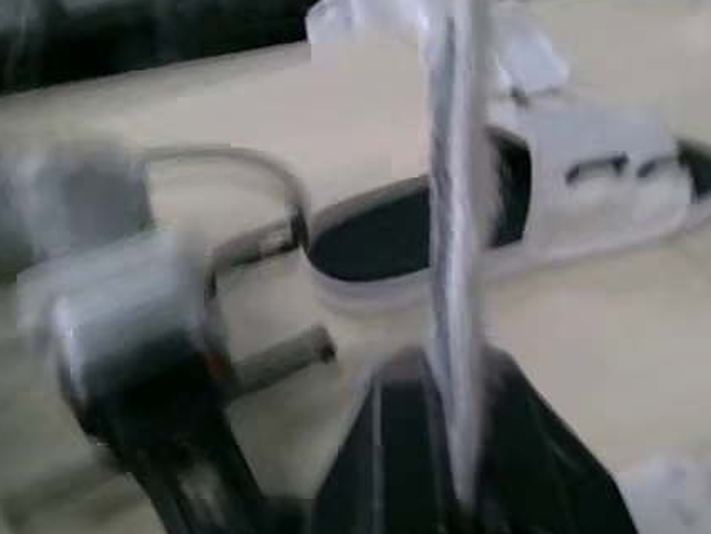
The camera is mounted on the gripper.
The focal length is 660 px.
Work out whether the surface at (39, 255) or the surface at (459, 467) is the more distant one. the surface at (39, 255)
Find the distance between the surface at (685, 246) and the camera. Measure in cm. roughly 31.4 centimeters
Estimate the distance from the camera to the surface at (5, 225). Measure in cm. roughly 25.2 centimeters
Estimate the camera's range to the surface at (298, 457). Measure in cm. roughly 25.5 centimeters
